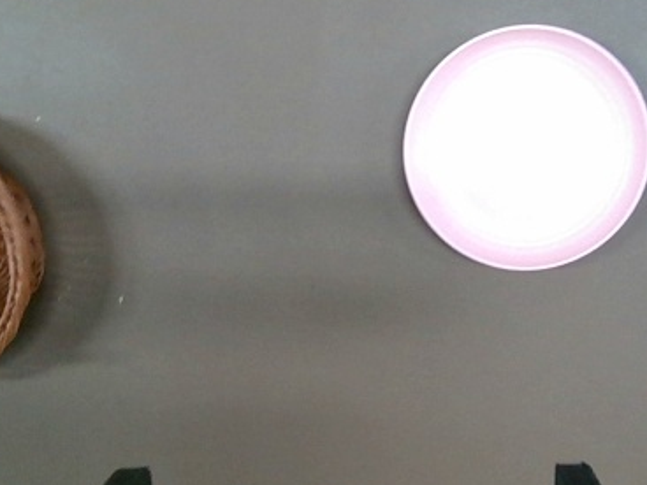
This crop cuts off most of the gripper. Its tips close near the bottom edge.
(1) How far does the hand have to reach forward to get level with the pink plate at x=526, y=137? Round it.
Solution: About 41 centimeters.
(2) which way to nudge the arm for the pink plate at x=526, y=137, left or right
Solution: I'd say right.
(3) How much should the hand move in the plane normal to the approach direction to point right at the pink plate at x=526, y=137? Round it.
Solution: Shift 12 centimeters to the right and 9 centimeters up.
